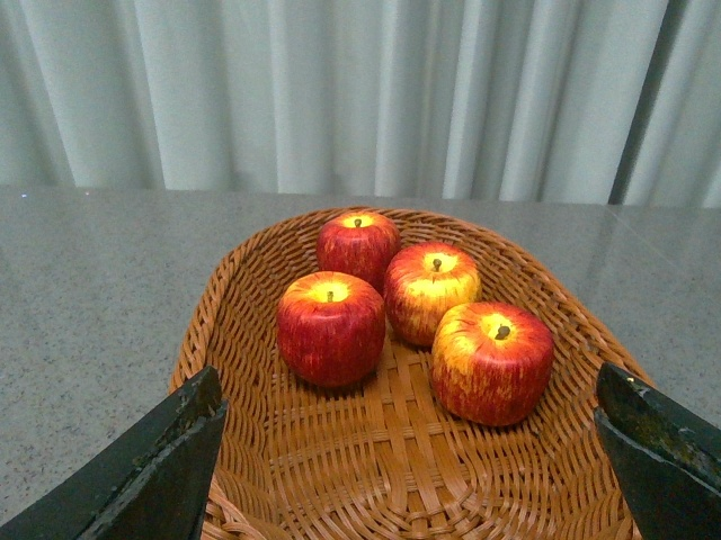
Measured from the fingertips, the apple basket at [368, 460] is 167 millimeters away.
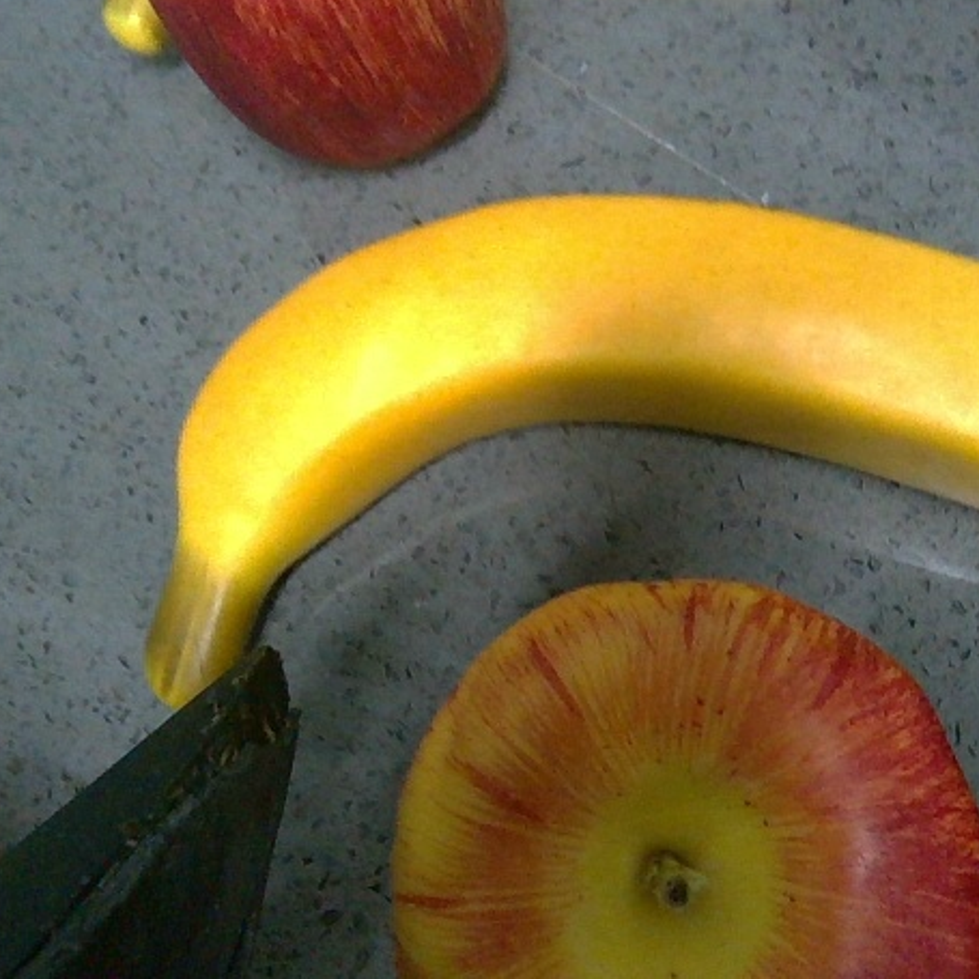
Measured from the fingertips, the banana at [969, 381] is 74 millimeters away.
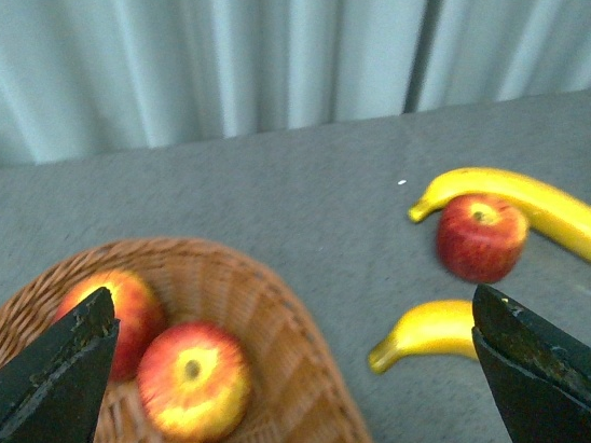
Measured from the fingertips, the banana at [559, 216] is 398 millimeters away.
